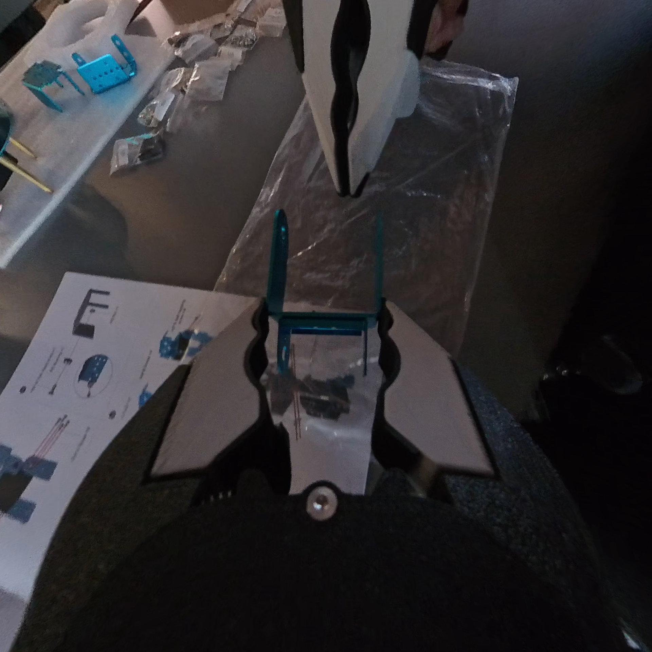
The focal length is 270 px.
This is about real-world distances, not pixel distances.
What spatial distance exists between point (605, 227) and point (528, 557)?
208mm

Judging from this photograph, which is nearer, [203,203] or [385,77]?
[385,77]

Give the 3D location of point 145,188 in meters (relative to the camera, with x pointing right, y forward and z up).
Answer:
(-0.171, 0.259, 0.130)

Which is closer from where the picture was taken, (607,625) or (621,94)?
(607,625)

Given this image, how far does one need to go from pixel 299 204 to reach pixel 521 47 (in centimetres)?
22.2

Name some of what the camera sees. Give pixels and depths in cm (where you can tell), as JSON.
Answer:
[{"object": "blue U-shaped metal bracket", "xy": [282, 268], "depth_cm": 15.7}, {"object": "printed instruction sheet", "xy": [106, 335], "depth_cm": 21.6}, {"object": "white foam tray", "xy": [53, 148], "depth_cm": 30.1}, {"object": "clear plastic bag", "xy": [405, 247]}]

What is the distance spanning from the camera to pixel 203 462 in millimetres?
62

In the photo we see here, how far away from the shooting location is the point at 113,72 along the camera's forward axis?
0.983ft

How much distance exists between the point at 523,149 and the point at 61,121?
1.549 ft

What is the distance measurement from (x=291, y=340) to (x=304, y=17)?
0.173m

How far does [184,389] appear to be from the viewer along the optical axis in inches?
3.17

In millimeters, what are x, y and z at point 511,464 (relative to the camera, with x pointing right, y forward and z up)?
(42, 62, -31)

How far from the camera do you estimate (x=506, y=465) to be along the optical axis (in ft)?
0.203

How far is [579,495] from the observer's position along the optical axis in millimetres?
136

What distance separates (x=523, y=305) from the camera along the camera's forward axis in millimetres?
164

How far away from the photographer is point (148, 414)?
7.3 centimetres

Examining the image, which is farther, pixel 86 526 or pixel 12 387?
pixel 12 387

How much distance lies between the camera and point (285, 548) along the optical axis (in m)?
0.046
